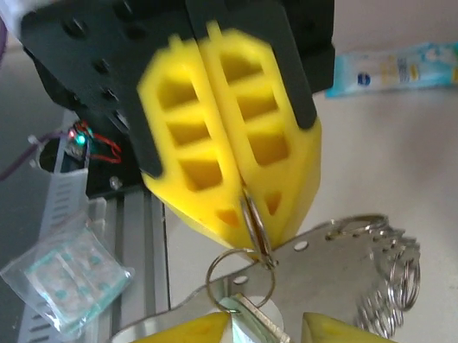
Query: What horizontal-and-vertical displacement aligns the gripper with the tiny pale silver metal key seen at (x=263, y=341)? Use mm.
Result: Left 1 millimeter / down 4 millimeters.
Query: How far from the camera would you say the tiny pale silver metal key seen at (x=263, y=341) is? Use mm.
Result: 95 millimeters.
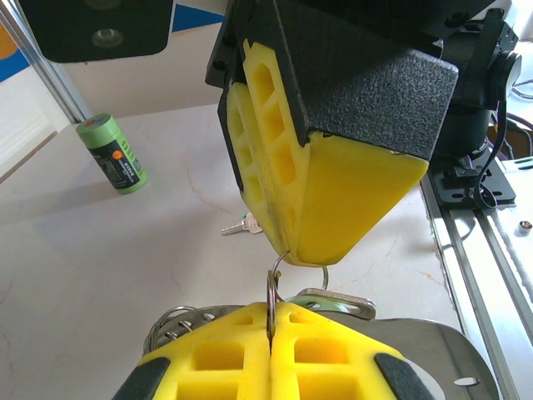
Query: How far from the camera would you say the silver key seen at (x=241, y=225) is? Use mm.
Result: 378 millimeters.
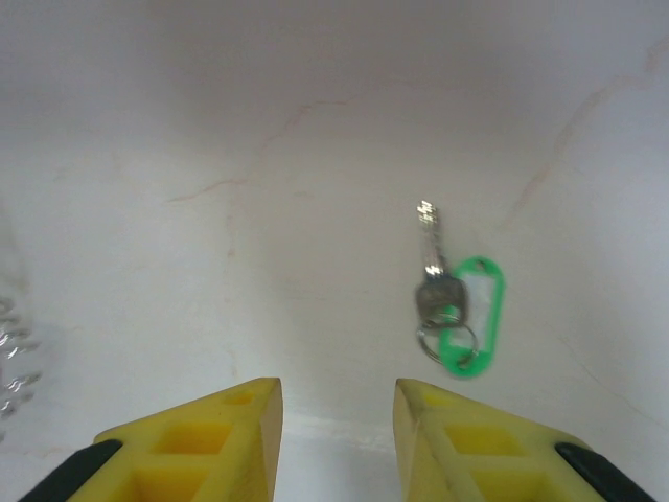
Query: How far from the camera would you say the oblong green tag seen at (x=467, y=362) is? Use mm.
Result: 164 millimeters.
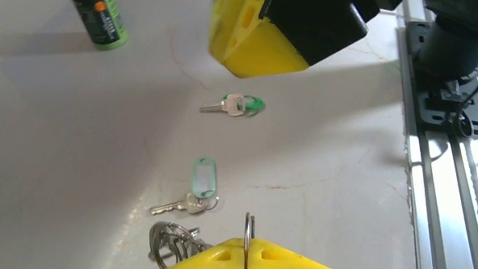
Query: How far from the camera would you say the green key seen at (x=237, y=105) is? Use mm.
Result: 359 millimeters.
